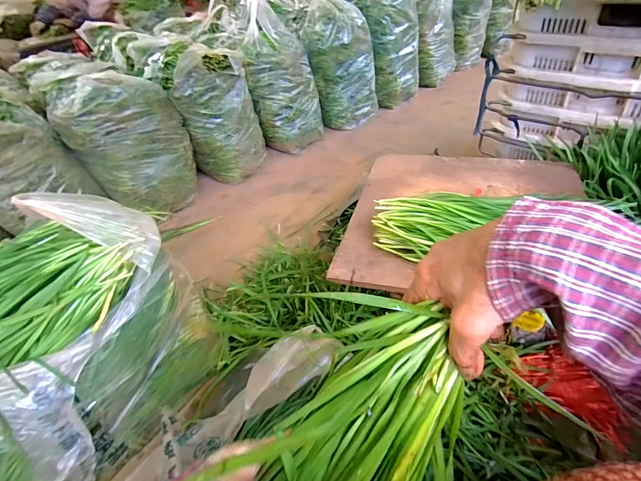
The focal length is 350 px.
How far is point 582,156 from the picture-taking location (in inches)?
28.01

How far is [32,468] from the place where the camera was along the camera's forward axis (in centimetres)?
50.0

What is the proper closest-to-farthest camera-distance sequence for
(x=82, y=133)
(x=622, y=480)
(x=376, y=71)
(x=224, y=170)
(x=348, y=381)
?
(x=348, y=381)
(x=622, y=480)
(x=82, y=133)
(x=224, y=170)
(x=376, y=71)

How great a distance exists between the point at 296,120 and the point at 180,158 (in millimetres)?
524

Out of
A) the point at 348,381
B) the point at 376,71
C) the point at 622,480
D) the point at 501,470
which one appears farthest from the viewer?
the point at 376,71

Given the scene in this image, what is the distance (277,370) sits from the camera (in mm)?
608

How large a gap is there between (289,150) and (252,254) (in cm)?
64.2

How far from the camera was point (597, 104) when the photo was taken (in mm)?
719

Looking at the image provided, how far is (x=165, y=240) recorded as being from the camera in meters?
1.359

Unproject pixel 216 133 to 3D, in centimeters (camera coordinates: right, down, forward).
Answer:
(-39.8, -41.6, 136.6)

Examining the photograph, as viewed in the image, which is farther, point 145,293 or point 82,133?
point 82,133

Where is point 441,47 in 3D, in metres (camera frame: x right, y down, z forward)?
(0.678, -1.077, 1.859)

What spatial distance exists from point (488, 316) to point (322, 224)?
0.976 metres

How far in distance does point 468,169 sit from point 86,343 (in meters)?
0.744

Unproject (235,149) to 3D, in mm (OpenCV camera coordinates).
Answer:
(-338, -369, 1424)

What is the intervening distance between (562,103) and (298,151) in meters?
1.118

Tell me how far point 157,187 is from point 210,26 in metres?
0.922

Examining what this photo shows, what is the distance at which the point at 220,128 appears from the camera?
136.2 centimetres

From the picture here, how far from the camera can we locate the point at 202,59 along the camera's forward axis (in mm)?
1197

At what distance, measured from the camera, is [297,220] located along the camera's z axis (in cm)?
129.3

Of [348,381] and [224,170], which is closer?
[348,381]

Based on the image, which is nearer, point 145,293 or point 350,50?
point 145,293

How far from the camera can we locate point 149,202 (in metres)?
1.324
